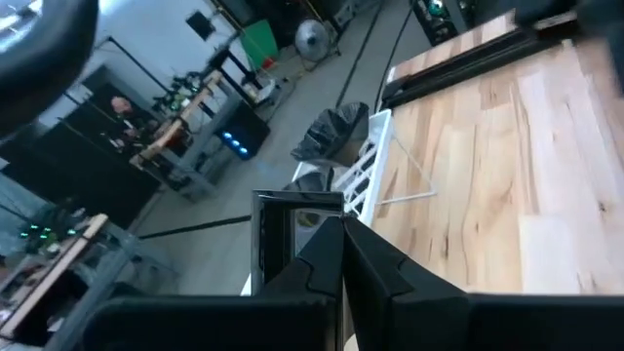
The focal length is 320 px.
depth reading for the point at (449, 52) - 67.7 centimeters
camera range to the rack near (366, 161) - 36.2 centimeters
depth to the point at (310, 90) - 376.8 centimeters
closest between the point at (391, 99) and the point at (299, 217) - The point at (299, 217)
Distance (the point at (306, 105), the rack near (366, 161)) - 322.7 centimeters
farther object (the point at (551, 221) | the point at (306, 105)) - The point at (306, 105)
